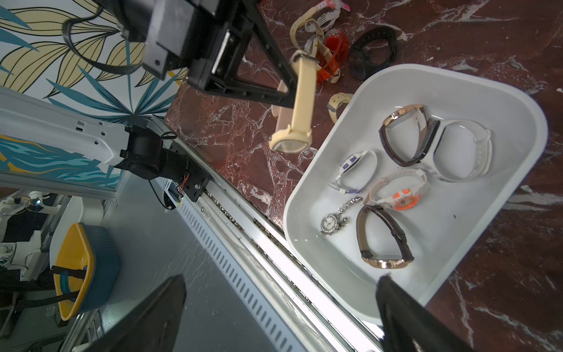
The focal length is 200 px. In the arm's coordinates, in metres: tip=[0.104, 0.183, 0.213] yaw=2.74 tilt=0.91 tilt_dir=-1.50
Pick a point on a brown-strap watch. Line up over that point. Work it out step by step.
Brown-strap watch: pixel (378, 263)
Where the gripper would land: (354, 258)
Error right in the picture ~ 0.031 m
Error up in the picture ~ -0.001 m
Picture right, in the arm's axes = (cos(yaw), sin(yaw)) = (cos(2.74), sin(2.74)) = (-0.920, 0.391)
Picture up, in the arm's axes = (-sin(yaw), cos(yaw)) = (-0.391, -0.920)
Move = error right * picture right + error up * picture up = 0.031 * (-0.920, 0.391) + (-0.001) * (-0.391, -0.920) = (-0.028, 0.013) m
Goal = tip + move = (0.104, 0.183) + (-0.028, 0.013) = (0.076, 0.196) m
Distance to move = sqrt((-0.028)**2 + 0.013**2) = 0.031 m
Already lined up (within 0.02 m)? 0.031 >= 0.02, so no
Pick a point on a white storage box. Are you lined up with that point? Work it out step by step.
White storage box: pixel (446, 221)
Where the gripper would land: (354, 258)
Error right in the picture ~ 0.104 m
Error up in the picture ~ 0.040 m
Picture right, in the arm's axes = (cos(yaw), sin(yaw)) = (cos(2.74), sin(2.74)) = (-0.920, 0.391)
Picture up, in the arm's axes = (-sin(yaw), cos(yaw)) = (-0.391, -0.920)
Move = error right * picture right + error up * picture up = 0.104 * (-0.920, 0.391) + 0.040 * (-0.391, -0.920) = (-0.111, 0.004) m
Goal = tip + move = (0.104, 0.183) + (-0.111, 0.004) = (-0.007, 0.187) m
Distance to move = sqrt((-0.111)**2 + 0.004**2) = 0.111 m
Lined up (within 0.02 m)? 0.111 >= 0.02, so no
